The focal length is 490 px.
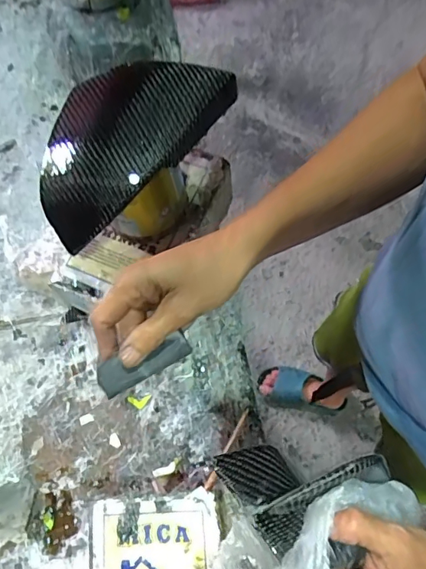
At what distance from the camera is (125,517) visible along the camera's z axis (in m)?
0.51

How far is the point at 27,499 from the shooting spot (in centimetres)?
60.0

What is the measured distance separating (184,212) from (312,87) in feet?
4.36

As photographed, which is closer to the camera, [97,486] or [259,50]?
[97,486]

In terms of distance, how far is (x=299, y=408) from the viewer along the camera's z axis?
1.35 metres

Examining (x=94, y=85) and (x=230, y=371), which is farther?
(x=230, y=371)

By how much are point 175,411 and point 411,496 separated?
35.4 cm

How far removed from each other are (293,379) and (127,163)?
97.0 cm

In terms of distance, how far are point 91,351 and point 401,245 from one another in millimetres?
437

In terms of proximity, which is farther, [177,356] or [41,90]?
[41,90]

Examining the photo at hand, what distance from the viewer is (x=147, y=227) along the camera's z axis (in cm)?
59.3

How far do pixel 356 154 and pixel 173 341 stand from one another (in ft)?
0.66

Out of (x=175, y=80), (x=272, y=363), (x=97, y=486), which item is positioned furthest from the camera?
(x=272, y=363)

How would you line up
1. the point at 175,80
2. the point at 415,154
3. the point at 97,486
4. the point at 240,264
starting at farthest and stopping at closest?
the point at 97,486
the point at 175,80
the point at 415,154
the point at 240,264

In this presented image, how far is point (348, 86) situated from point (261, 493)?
1.72 m

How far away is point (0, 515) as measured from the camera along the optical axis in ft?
1.93

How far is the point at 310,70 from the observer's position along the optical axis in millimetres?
1792

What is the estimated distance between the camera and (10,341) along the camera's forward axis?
2.251 feet

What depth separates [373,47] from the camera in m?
1.82

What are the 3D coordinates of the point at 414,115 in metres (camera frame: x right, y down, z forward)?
(0.151, -0.123, 0.404)

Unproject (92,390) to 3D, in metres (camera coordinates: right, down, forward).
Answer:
(-0.172, 0.153, 0.666)

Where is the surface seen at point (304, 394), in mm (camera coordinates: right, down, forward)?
(248, 305, 1314)

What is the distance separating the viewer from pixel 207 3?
1849 mm
